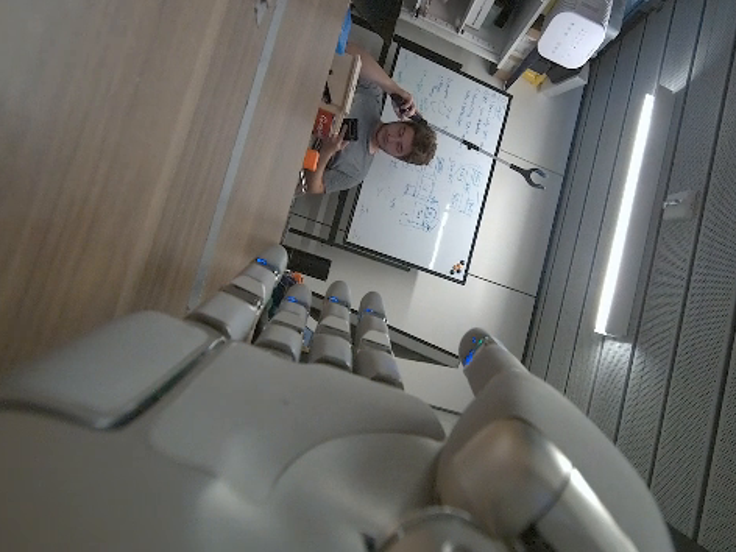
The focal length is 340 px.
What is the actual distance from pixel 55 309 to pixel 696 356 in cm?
189.3

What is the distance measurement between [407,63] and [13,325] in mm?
2408

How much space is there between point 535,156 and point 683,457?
6.422 feet

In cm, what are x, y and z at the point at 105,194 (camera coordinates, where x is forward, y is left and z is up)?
(14.2, 9.8, 2.8)

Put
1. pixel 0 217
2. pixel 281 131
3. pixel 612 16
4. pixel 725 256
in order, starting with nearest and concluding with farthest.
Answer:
pixel 0 217
pixel 281 131
pixel 725 256
pixel 612 16

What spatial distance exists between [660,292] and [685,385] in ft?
1.375

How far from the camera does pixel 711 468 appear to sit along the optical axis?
3.766ft

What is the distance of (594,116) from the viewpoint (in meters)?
2.350

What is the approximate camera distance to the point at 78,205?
13.0cm

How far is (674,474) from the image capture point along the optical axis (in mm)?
1265

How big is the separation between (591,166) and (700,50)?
0.732m

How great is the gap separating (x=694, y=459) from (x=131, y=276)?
1.840 metres

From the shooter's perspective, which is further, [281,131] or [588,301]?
[588,301]

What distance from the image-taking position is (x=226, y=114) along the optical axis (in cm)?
22.8

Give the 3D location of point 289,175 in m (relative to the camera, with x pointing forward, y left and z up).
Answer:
(0.456, 0.098, 0.119)

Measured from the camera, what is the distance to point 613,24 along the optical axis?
1.923 metres

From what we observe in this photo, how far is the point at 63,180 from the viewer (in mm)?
121

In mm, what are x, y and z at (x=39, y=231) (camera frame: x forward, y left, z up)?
(118, 101, 13)

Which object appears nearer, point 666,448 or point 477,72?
point 666,448

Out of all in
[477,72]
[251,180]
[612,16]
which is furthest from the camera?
[477,72]

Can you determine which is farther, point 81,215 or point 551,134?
point 551,134

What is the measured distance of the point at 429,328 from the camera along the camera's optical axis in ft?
7.849

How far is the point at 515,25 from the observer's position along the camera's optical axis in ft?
6.952
